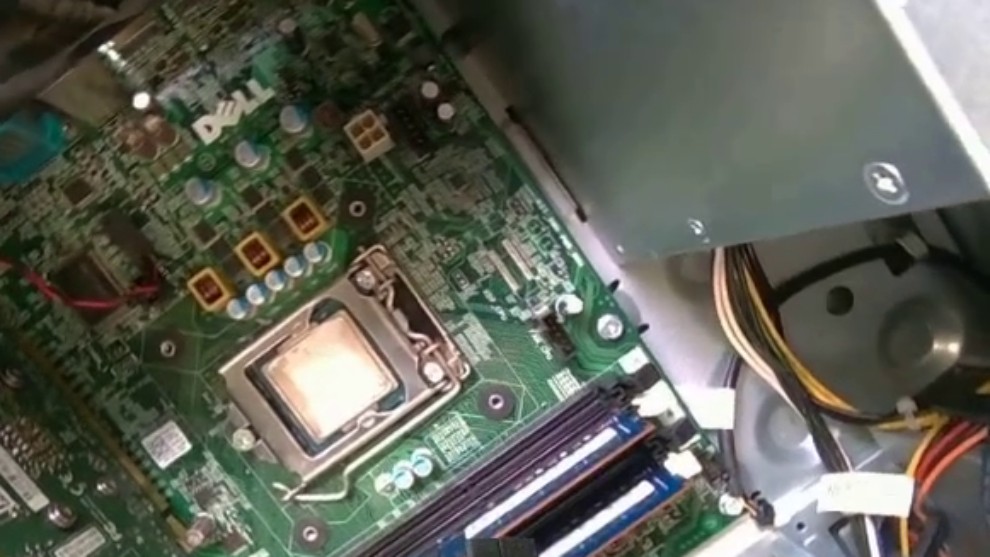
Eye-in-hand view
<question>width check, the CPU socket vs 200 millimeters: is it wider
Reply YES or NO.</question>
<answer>NO</answer>
